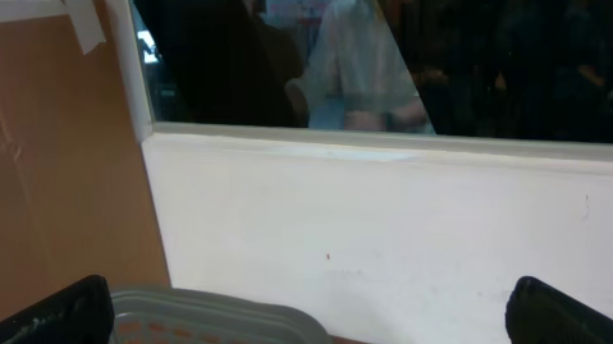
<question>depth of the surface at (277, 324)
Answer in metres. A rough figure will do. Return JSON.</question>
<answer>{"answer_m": 0.43}</answer>
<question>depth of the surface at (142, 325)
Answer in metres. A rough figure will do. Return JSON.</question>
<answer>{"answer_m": 0.48}</answer>
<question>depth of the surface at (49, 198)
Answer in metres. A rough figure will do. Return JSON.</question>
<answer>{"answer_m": 0.59}</answer>
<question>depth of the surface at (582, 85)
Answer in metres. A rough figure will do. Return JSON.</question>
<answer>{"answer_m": 0.53}</answer>
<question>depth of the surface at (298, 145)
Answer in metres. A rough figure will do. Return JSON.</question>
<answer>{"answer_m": 0.67}</answer>
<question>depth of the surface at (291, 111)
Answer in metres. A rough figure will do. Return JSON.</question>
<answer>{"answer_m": 0.69}</answer>
